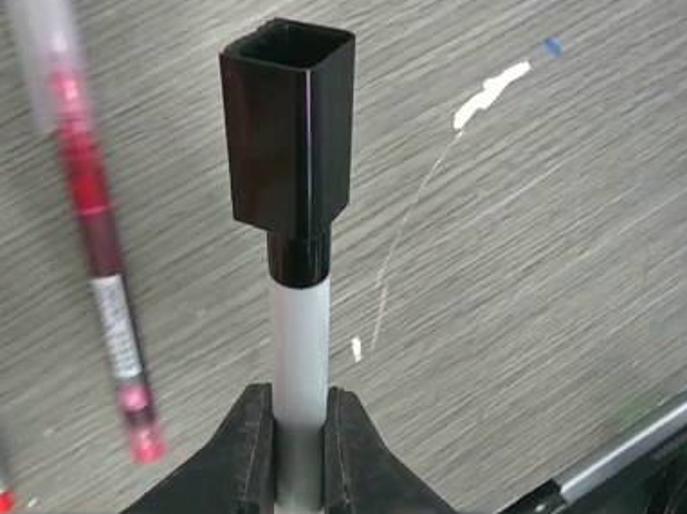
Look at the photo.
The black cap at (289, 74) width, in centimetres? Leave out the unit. 1.5
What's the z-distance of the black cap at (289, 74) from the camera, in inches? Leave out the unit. 3.0
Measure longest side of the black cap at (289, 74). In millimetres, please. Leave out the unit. 26
